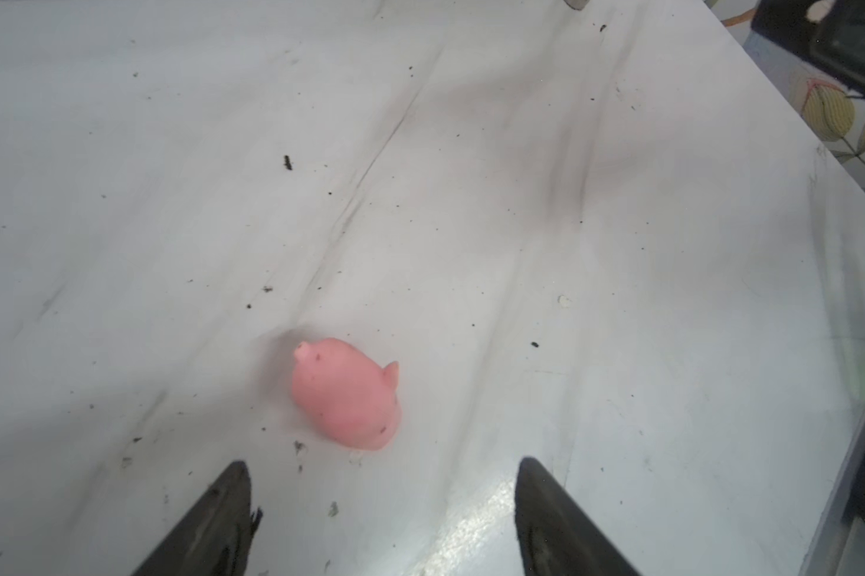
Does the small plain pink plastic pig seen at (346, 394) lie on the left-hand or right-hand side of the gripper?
I'm going with left.
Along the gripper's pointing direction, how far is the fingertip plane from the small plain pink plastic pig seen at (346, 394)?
4.7 centimeters forward.
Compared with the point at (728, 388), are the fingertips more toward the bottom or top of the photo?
The fingertips are nearer the bottom of the photo than the point at (728, 388).
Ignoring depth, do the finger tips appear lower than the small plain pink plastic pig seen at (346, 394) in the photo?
Yes.
